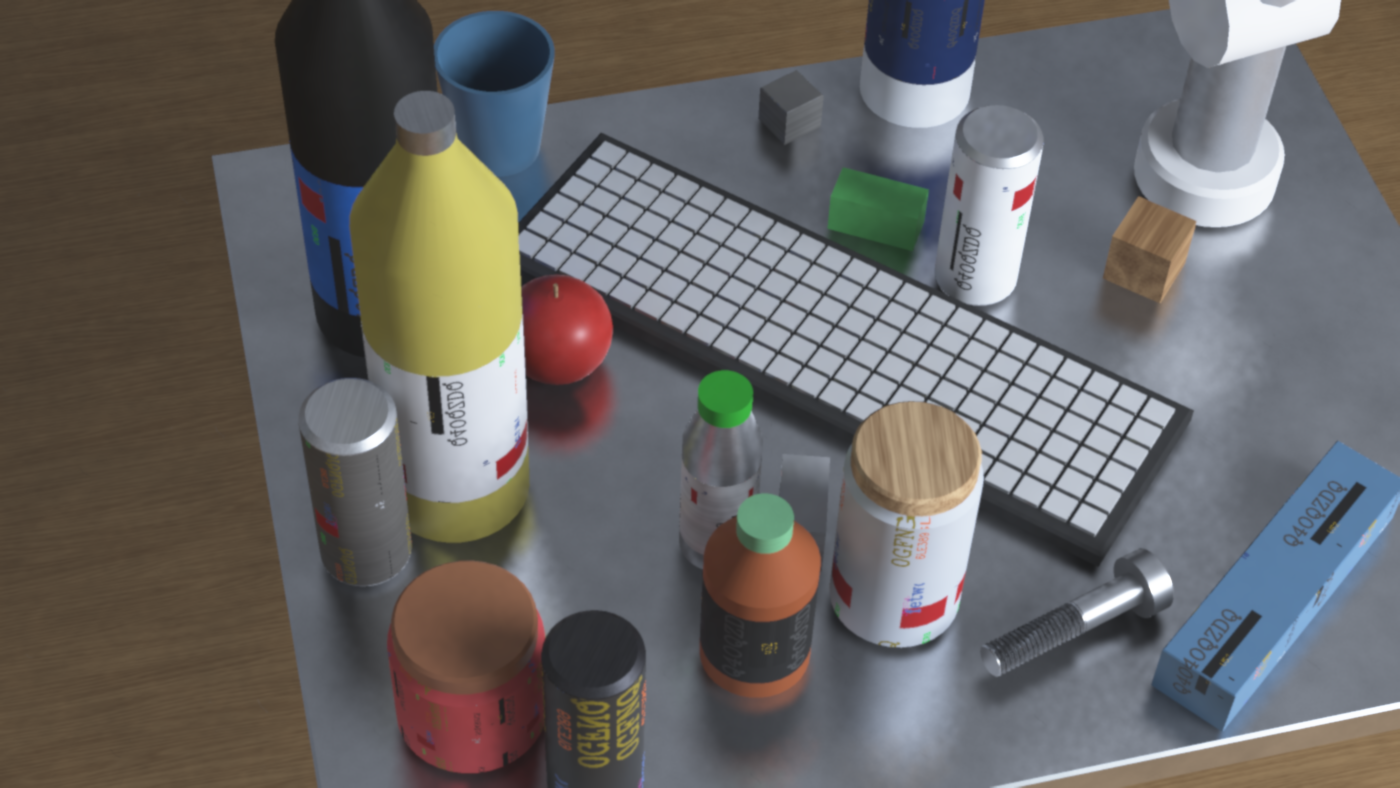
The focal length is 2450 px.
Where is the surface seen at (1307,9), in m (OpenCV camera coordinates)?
(0.369, -0.233, 1.486)

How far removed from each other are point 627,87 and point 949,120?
36.73 inches

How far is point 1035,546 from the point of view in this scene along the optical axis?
1.447m

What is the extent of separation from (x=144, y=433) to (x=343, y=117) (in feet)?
3.187

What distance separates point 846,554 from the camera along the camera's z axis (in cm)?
135.6

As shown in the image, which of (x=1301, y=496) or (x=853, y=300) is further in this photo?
(x=853, y=300)

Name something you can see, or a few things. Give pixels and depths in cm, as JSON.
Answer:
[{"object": "block", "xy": [790, 107], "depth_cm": 162.7}, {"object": "keyboard", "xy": [851, 339], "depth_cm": 152.1}]

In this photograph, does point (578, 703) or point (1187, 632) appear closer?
point (578, 703)

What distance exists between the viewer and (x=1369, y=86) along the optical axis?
8.485 feet

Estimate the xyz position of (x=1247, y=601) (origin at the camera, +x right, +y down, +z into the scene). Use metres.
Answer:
(0.309, 0.117, 1.380)

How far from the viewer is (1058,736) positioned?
1.366 m

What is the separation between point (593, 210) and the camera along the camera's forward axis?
1.587 m

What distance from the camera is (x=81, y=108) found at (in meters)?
2.516

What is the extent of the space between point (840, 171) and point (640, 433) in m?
0.259

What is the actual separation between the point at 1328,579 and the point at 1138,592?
0.353 feet

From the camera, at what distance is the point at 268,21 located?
260.3 cm

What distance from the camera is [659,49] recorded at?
2.593 m

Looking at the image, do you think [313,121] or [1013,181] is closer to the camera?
[313,121]
